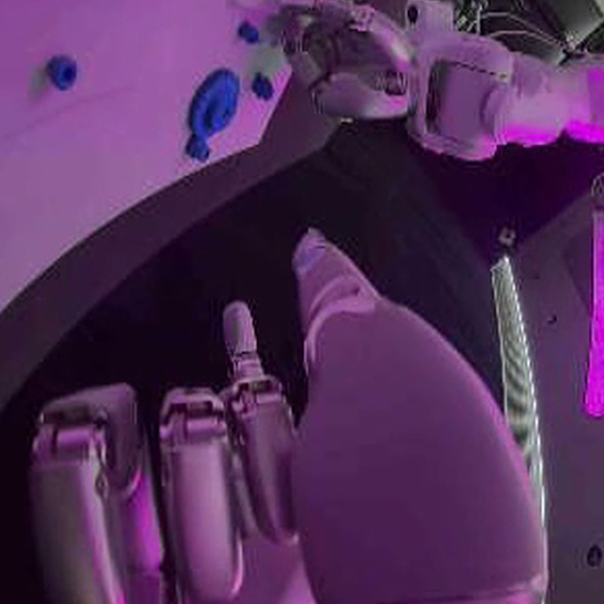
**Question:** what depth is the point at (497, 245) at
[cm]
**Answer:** Looks like 217.7 centimeters.

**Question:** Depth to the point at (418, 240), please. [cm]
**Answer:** Around 165.4 centimeters.

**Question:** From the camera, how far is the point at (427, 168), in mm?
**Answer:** I'd estimate 2247 millimeters.

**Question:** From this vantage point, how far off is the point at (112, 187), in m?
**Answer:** It's about 0.205 meters away.

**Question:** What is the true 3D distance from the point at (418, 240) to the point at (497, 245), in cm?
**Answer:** Approximately 118.2 centimeters.

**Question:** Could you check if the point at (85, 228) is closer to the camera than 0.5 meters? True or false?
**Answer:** true

